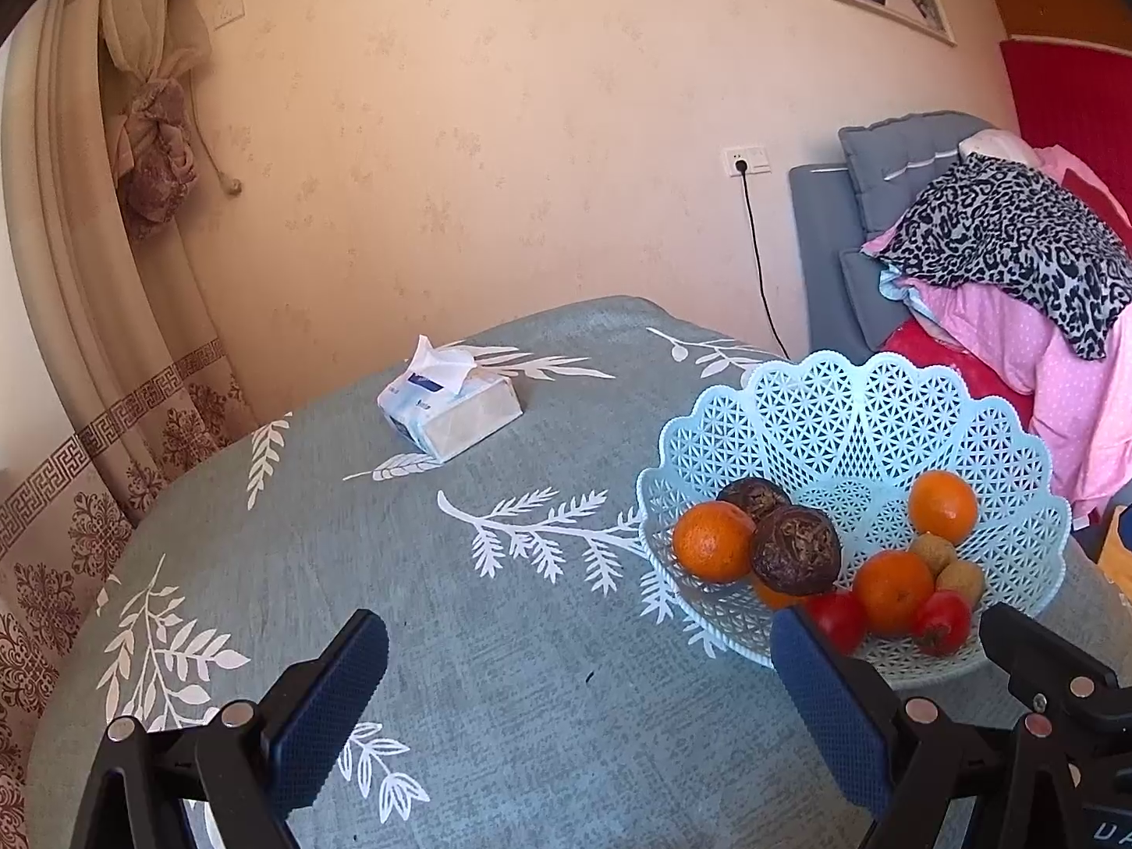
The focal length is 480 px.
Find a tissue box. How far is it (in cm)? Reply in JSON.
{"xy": [442, 422], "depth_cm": 39.0}
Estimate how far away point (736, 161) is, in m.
1.173
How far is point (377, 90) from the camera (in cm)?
80.4
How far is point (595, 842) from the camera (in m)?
0.144
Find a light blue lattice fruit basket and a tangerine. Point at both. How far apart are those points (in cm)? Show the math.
Light blue lattice fruit basket: pixel (846, 436), depth ≈ 26.8 cm
Tangerine: pixel (715, 531), depth ≈ 19.5 cm
Gap in the image plane ≈ 12.0 cm
Depth gap = 26.8 - 19.5 = 7.3 cm
Straight-line distance = √(gap in the image plane² + depth gap²) = √(12.0² + 7.3²) = 14.0 cm
